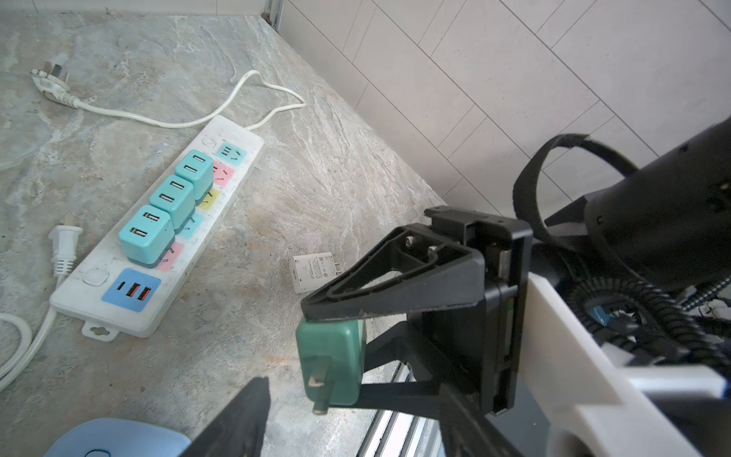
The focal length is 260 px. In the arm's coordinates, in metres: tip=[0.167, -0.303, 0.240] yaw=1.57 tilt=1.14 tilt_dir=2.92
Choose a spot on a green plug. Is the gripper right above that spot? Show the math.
Green plug: pixel (332, 355)
Where the gripper would land: (322, 394)
Offset right in the image ≈ 0.001 m
Offset up in the image ≈ 0.015 m
Image right, in the arm's axes = (cos(yaw), sin(yaw)) = (cos(1.57), sin(1.57)) = (0.001, 1.000)
Image up, in the arm's axes = (-sin(yaw), cos(yaw)) = (-1.000, 0.001)
Move = offset right × image right + offset up × image up = 0.001 × (0.001, 1.000) + 0.015 × (-1.000, 0.001) = (-0.015, 0.001) m
Target = tip + move = (0.167, -0.303) + (-0.015, 0.001) = (0.152, -0.302) m
Length of the move = √((-0.015)² + 0.001²) = 0.015 m
Lined up (within 0.02 m)? 0.015 < 0.02, so yes
